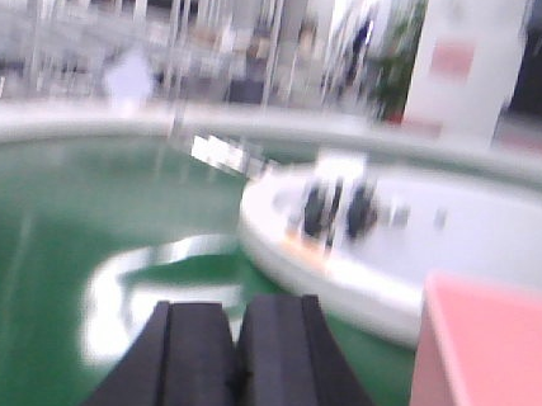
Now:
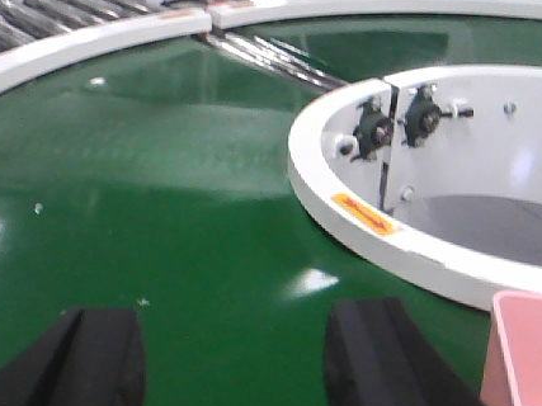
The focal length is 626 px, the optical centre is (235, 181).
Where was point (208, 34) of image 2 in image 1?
[169, 137]
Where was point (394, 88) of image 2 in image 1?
[339, 177]
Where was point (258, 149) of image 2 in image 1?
[209, 216]
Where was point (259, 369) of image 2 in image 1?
hidden
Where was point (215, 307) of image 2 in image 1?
hidden
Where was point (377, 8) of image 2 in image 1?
[325, 134]
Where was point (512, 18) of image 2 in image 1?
[444, 157]
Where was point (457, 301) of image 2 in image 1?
[390, 337]
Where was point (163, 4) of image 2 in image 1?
hidden
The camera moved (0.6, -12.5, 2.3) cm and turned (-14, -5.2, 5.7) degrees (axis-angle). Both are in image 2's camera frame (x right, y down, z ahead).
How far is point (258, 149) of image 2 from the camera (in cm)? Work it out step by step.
Match in image 1: (209, 216)
Lens distortion: small
With the camera's turn undone = (209, 216) rotated by (14, 5.2, -5.7) degrees = (262, 61)
Parallax in y = 61 - 149 = -88 px
Pixels from centre = 61 - 181 = -120 px
Depth = (focal length * move down - pixels from centre * move ahead) / parallax = (626 * (-12.5) - (-120) * 2.3) / (-88) = (-7825 - (-276)) / (-88) = -7549 / (-88) = 85.8 cm
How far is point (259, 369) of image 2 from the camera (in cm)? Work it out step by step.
Match in image 1: hidden, so can't triangulate
Estimated depth: about 50.9 cm
